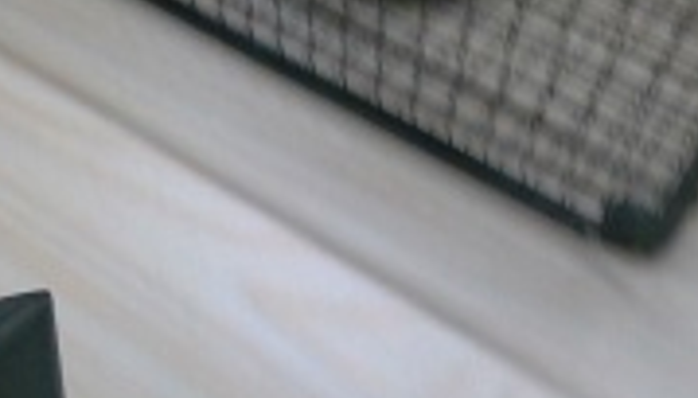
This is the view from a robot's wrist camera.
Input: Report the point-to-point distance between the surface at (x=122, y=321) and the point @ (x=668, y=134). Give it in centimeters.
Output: 18.2 cm
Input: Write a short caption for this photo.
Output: A blurry close-up shows a dark-edged, grid-patterned item on a pale wood-look surface.
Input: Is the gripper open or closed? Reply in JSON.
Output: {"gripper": "unclear"}
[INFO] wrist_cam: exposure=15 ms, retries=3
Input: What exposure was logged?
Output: The logged exposure was 15 ms.
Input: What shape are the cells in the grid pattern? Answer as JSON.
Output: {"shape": "roughly square"}
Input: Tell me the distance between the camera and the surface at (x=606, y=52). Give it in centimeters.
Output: 30.6 cm
